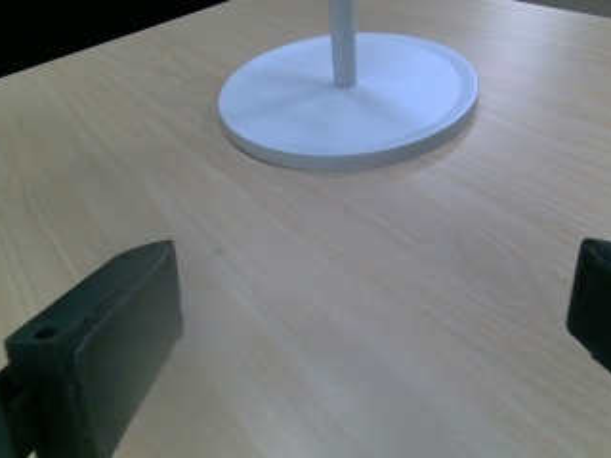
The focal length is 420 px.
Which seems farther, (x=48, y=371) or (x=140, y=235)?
(x=140, y=235)

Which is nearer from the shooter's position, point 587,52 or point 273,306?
point 273,306

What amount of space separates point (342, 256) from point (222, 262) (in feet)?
0.210

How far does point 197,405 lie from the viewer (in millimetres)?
170

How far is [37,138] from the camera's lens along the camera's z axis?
35.1cm

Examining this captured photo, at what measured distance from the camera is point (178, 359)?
0.610 ft

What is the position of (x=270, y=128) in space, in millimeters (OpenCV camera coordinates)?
(-24, -71, 295)

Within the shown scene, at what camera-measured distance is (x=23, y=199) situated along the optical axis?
291mm

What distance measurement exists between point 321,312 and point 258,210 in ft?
0.275

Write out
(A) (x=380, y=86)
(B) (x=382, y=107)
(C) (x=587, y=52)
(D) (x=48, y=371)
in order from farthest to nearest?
(C) (x=587, y=52) → (A) (x=380, y=86) → (B) (x=382, y=107) → (D) (x=48, y=371)

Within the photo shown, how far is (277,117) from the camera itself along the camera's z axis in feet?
1.004

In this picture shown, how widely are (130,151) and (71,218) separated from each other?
0.241 feet

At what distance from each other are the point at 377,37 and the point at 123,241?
11.56 inches

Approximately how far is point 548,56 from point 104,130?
0.380 meters

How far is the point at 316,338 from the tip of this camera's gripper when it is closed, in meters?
0.083

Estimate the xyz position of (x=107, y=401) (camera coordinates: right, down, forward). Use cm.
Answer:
(-3.1, 2.7, 6.7)

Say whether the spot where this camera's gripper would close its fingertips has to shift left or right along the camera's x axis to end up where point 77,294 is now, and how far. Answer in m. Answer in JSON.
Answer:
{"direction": "left", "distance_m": 0.055}

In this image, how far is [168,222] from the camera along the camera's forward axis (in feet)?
0.832

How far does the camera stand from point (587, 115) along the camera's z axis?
0.275 metres

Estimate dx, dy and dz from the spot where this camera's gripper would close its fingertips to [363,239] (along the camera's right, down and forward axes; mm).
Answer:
(15, -3, 110)

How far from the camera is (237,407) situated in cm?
16.7

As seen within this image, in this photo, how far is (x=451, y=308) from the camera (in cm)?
18.4

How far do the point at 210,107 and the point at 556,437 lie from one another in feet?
1.058

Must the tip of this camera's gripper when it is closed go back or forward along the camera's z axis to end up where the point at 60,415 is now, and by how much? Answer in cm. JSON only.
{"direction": "back", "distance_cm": 5.1}

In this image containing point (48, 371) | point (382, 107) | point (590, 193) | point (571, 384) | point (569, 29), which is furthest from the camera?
point (569, 29)

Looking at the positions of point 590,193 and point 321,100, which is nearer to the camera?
point 590,193

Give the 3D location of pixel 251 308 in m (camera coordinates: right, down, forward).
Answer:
(-0.026, 0.038, 0.201)
